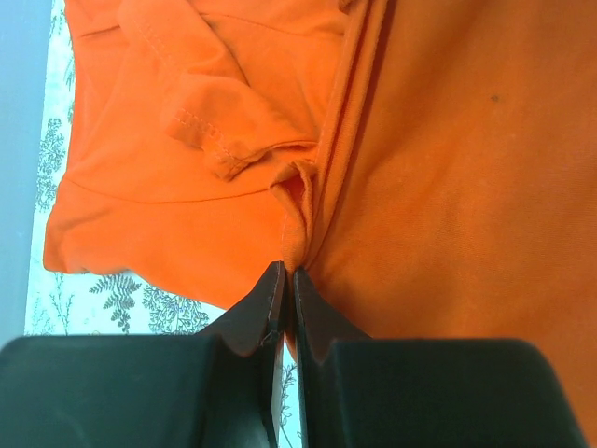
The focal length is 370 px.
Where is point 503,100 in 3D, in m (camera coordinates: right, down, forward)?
(0.075, -0.045, 0.128)

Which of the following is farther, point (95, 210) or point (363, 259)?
point (95, 210)

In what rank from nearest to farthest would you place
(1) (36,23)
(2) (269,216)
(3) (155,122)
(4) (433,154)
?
(4) (433,154) → (2) (269,216) → (3) (155,122) → (1) (36,23)

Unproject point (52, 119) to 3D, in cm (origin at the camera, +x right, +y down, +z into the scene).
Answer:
(-20.3, -9.1, 30.8)

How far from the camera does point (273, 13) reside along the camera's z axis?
0.18 metres

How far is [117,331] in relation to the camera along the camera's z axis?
10.03 inches

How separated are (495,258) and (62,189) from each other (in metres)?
0.28

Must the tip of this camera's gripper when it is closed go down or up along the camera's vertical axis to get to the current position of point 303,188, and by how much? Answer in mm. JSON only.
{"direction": "up", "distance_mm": 34}

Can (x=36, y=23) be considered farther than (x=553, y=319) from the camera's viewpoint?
Yes

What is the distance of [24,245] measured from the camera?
1.102 ft

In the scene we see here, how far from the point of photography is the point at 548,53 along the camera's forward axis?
0.400 feet

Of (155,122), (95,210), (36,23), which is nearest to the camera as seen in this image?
(155,122)

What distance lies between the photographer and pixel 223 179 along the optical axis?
18.8 cm

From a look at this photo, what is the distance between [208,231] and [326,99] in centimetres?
9.1

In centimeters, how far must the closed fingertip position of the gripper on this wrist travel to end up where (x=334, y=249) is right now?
2.1

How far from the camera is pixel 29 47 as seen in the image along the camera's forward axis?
33.0cm

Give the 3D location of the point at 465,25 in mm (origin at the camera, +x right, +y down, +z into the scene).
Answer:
(63, -73, 131)

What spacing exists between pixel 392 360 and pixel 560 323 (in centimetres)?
12.1

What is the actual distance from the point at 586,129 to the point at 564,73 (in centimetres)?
2.0

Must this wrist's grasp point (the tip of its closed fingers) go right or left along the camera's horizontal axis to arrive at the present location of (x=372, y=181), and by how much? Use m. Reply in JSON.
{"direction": "right", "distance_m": 0.034}

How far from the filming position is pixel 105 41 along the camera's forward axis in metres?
0.24

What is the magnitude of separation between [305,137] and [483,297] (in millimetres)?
95

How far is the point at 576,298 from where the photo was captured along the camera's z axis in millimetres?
118

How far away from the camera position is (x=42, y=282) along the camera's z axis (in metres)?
0.31

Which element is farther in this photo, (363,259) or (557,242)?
(363,259)

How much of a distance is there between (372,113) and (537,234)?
0.237 feet

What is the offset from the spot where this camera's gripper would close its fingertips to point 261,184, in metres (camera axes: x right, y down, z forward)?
(-0.013, -0.039, 0.032)
